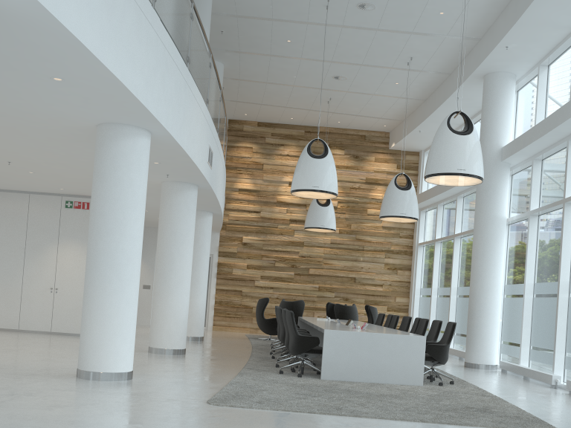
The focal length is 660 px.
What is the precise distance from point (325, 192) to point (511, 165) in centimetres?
455

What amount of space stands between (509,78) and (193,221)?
717cm

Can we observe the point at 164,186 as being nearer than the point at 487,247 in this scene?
Yes

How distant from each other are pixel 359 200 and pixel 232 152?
14.1 ft

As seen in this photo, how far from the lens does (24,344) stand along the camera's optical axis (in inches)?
461

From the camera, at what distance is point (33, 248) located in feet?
48.1

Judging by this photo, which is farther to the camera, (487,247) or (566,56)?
(487,247)

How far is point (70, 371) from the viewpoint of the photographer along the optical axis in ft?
27.8

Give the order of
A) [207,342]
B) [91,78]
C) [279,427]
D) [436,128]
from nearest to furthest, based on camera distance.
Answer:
[279,427] → [91,78] → [207,342] → [436,128]

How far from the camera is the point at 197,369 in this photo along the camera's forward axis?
31.5ft

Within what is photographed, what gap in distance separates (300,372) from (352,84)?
943 centimetres

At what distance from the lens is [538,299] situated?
12.3 m

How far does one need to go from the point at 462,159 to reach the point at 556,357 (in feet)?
13.2

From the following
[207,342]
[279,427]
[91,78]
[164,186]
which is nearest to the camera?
[279,427]

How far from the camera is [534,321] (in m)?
12.4

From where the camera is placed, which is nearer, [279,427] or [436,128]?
[279,427]

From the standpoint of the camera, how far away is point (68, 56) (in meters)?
6.00

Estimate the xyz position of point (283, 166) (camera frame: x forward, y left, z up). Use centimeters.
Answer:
(2121, 5, 150)

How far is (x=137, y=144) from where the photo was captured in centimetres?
824

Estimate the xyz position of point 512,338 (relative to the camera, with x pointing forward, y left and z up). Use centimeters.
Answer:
(1336, -472, -257)

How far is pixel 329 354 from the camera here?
30.7 feet

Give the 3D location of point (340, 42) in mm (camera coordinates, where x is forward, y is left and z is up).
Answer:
(14569, -1178, 3637)

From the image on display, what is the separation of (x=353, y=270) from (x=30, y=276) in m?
9.93
